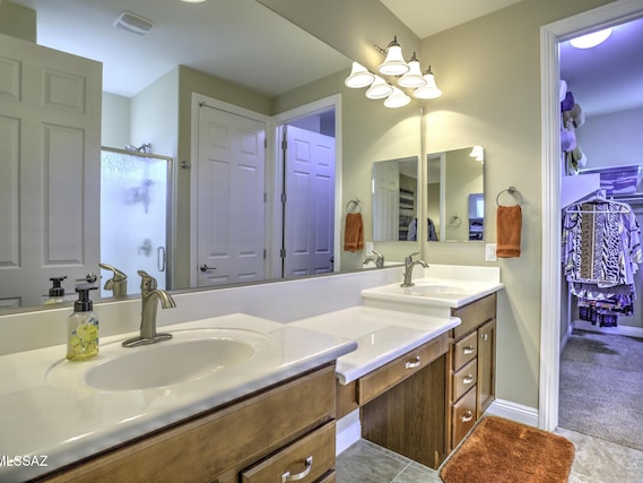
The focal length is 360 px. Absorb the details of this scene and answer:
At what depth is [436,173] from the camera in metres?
2.60

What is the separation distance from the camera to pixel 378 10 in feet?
7.36

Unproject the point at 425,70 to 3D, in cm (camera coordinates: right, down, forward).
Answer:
(77, -127, 268)

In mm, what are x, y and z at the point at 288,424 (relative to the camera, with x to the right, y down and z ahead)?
(-76, 420, 816)

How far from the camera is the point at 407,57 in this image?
8.44ft

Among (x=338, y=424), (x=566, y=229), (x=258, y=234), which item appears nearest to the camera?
(x=258, y=234)

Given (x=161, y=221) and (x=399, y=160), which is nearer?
(x=161, y=221)

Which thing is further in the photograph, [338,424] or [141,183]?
[338,424]

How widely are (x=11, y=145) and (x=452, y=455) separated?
2221mm

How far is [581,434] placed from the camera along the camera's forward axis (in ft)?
6.92

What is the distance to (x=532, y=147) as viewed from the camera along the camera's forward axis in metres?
2.22

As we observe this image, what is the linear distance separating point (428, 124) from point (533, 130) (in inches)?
27.1

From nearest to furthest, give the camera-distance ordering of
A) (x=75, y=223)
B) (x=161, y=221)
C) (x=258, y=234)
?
(x=75, y=223), (x=161, y=221), (x=258, y=234)

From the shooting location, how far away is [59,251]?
3.14 ft

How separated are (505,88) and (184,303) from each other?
2.31 metres

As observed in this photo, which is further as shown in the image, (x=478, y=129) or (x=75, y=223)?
(x=478, y=129)

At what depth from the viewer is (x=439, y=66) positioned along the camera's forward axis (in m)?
2.61

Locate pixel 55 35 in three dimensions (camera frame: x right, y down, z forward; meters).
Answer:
(-0.72, -0.56, 0.94)

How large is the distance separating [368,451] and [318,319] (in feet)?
2.92

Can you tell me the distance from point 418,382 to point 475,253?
1055 millimetres

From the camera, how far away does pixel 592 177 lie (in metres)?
2.61

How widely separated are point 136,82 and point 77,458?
103 centimetres

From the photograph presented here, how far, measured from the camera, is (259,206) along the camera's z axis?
148cm
